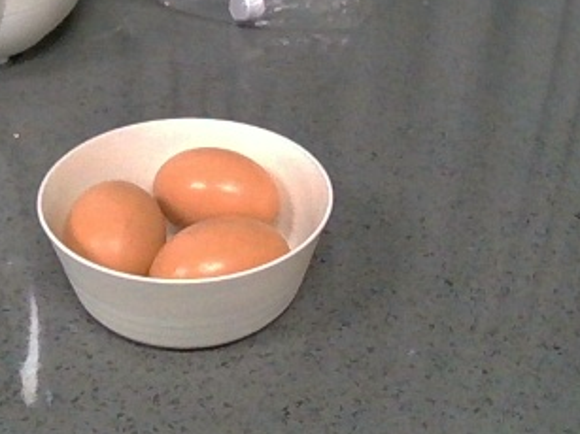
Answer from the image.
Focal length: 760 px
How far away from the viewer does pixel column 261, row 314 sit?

29.2 centimetres

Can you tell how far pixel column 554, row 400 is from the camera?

28.7 centimetres

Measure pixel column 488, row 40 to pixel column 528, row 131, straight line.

14.6 centimetres

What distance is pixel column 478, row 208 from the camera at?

38.8 centimetres

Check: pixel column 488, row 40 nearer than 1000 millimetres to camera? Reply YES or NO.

YES

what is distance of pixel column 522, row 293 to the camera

33.6 centimetres

